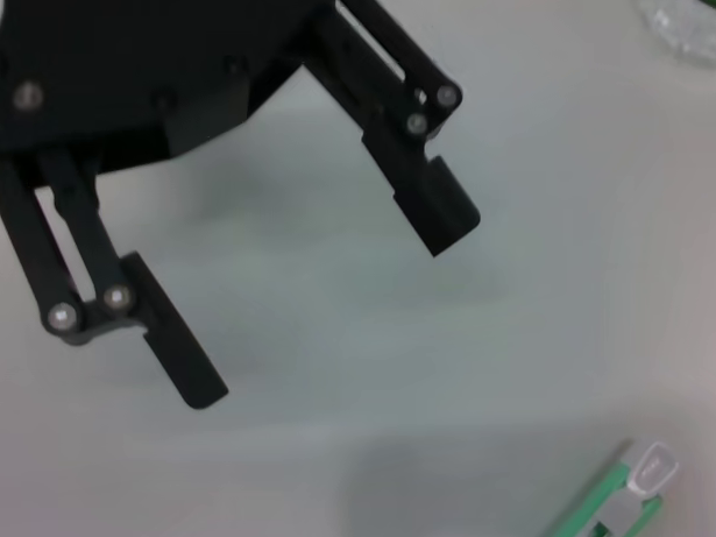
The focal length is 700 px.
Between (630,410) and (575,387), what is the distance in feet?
0.054

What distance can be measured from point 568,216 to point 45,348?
0.166 metres

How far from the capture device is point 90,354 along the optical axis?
214 mm

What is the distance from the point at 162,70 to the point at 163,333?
4.9 cm

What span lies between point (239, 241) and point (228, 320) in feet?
0.085

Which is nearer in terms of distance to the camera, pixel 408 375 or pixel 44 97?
pixel 44 97

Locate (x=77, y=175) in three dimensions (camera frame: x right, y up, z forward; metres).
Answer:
(-0.051, 0.017, 0.131)

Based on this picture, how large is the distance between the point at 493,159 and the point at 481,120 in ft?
0.048

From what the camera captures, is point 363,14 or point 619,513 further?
point 619,513

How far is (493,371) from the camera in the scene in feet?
0.688

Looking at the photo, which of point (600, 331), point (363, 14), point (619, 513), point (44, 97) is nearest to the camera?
point (44, 97)

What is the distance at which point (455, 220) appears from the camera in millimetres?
154

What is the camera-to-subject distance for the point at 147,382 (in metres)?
0.211

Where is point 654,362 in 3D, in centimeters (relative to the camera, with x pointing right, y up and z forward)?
(8.8, -2.8, 21.0)

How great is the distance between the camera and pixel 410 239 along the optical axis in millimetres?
224

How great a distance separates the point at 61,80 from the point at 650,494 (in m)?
0.170

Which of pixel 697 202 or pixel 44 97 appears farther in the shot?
pixel 697 202

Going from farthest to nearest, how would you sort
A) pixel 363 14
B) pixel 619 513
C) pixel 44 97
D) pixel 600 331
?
pixel 600 331, pixel 619 513, pixel 363 14, pixel 44 97

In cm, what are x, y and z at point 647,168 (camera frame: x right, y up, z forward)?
(9.4, 3.2, 22.9)

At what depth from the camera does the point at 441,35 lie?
0.247 metres

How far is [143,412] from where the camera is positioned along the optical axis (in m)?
0.208

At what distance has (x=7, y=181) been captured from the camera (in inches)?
5.11

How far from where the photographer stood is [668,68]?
24.1 cm
